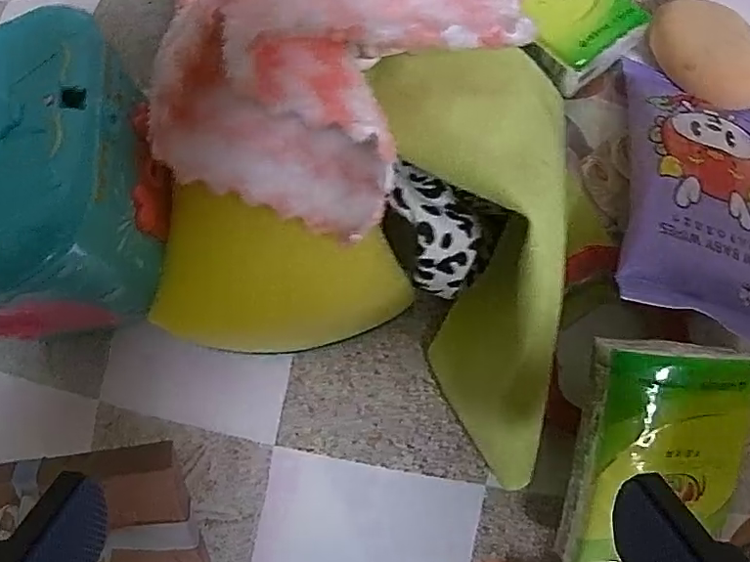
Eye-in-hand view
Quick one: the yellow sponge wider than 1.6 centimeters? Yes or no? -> Yes
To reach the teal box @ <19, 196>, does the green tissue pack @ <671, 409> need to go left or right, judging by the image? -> left
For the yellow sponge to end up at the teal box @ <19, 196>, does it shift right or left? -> left
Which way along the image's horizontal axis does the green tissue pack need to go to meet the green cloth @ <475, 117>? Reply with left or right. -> left
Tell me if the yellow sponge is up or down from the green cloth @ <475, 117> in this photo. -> down
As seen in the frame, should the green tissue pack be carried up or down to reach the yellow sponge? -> up
